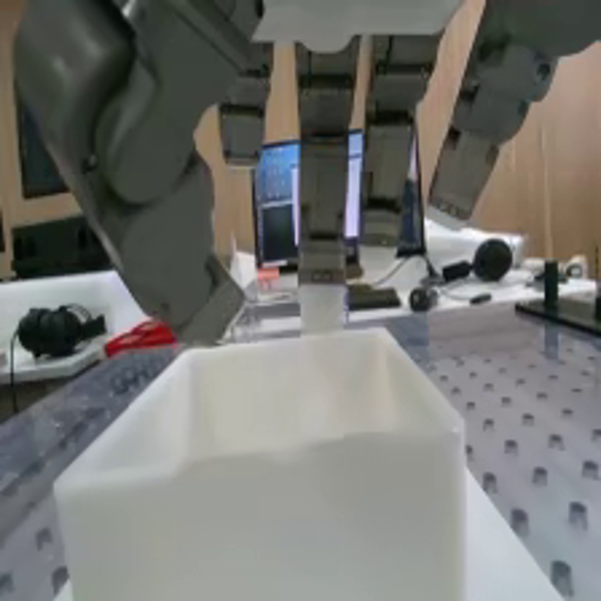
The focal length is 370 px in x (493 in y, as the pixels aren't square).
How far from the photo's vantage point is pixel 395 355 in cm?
16.3

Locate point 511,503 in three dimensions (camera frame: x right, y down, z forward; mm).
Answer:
(94, 70, 165)

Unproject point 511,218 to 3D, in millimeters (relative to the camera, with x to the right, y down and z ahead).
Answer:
(1522, -448, 2690)

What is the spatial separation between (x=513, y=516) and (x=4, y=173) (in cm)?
346.8

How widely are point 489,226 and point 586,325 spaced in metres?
2.58

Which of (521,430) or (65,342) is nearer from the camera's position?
(521,430)

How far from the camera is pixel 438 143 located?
2606mm

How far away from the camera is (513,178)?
8.770ft

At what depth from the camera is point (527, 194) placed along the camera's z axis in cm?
271.4

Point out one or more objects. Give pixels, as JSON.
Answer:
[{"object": "white open-topped container", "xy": [269, 537]}]

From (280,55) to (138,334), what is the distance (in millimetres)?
2395

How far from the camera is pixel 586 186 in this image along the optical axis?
2752 millimetres

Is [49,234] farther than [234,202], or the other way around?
[234,202]

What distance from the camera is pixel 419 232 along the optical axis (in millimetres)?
1117

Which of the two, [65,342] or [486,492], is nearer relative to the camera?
[486,492]

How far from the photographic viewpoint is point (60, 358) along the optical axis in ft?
2.78

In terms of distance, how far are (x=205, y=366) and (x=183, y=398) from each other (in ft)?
0.07

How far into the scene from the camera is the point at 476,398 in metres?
0.26
